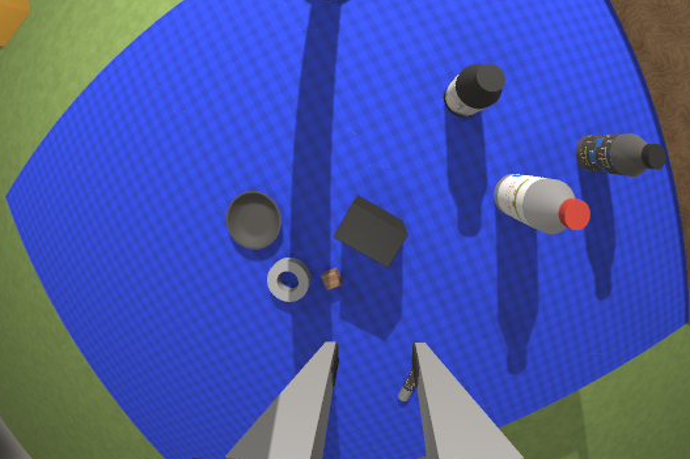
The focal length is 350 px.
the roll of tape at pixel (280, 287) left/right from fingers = Left by 5 inches
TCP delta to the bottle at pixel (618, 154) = Right by 11 inches, up by 5 inches and forward by 9 inches
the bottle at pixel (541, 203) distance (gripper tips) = 10 inches
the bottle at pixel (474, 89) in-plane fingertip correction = Right by 4 inches and up by 7 inches
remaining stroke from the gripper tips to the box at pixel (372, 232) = 9 inches
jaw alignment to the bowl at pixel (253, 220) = Left by 7 inches and up by 0 inches
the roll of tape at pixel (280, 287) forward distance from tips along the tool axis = 13 inches
